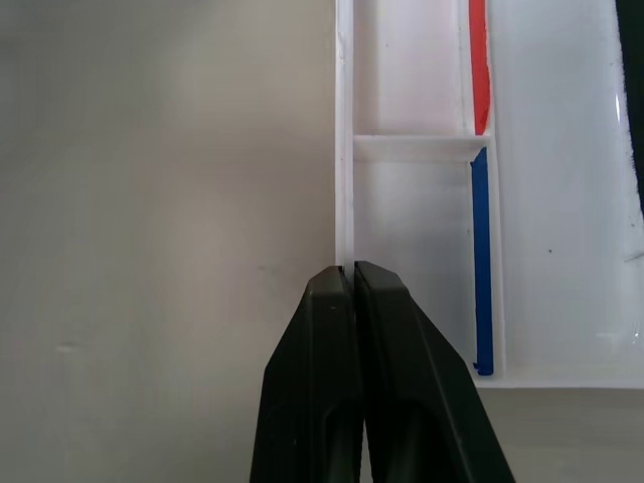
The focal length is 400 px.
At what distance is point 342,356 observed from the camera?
61mm

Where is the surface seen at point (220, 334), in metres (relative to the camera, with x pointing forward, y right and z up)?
(0.110, -0.026, -0.026)

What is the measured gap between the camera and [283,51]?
0.427 ft

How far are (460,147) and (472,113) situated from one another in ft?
0.04

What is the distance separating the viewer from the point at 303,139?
121 millimetres

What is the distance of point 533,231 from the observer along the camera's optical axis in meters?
0.11

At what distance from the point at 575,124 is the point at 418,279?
6.7 centimetres

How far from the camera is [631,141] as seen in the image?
115 millimetres

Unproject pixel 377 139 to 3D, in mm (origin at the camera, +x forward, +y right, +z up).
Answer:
(115, 18, 29)

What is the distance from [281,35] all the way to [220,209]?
63 mm

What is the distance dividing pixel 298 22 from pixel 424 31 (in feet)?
0.14

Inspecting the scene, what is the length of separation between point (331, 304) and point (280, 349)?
1.2 centimetres

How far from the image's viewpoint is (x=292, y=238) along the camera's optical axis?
0.11 metres

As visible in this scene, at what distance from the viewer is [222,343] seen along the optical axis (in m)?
0.11

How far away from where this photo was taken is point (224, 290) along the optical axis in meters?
0.11

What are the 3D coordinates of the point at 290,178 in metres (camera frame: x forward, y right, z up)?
(0.118, -0.008, 0.019)

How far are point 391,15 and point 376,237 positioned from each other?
0.243 ft

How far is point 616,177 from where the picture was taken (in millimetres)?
113
